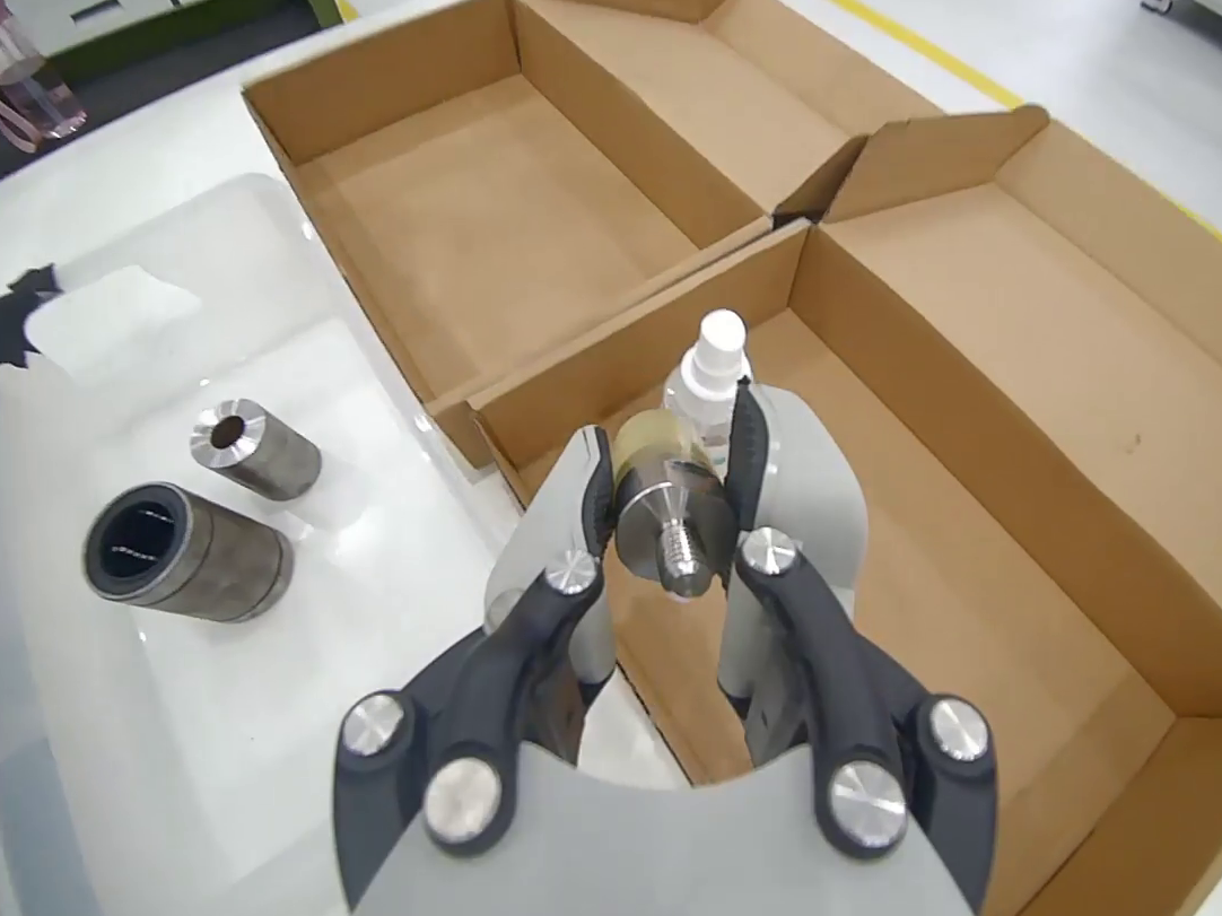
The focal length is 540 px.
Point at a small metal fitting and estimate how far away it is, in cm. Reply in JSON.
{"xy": [661, 511], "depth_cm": 10.9}
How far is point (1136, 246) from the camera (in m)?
0.35
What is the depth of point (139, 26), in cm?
74.9
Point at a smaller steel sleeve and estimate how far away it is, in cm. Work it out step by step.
Position in the image: (256, 451)
Endpoints: (240, 484), (274, 415)
Size in pixels = √((274 - 240)² + (484 - 415)²) = 77 px
Physical size ≈ 3.8 cm
Distance = focal length × physical size / size in pixels = 540 × 3.8 / 77 = 26.6 cm
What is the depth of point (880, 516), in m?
0.29
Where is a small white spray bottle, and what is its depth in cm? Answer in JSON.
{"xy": [713, 376], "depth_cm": 18.8}
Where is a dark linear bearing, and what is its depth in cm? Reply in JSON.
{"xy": [188, 557], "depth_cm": 21.3}
